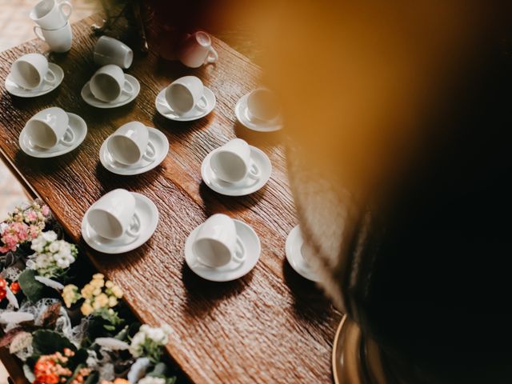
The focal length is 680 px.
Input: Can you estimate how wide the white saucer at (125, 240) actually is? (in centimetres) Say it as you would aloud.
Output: Twelve centimetres
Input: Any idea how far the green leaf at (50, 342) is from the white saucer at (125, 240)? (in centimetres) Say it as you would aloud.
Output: Nineteen centimetres
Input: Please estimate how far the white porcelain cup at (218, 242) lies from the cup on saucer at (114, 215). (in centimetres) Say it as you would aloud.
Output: Seventeen centimetres
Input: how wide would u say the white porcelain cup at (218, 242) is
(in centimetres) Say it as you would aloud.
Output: Seven centimetres
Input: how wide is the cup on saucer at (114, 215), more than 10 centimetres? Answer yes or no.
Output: No
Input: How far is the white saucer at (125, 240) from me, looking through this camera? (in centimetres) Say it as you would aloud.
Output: One hundred six centimetres
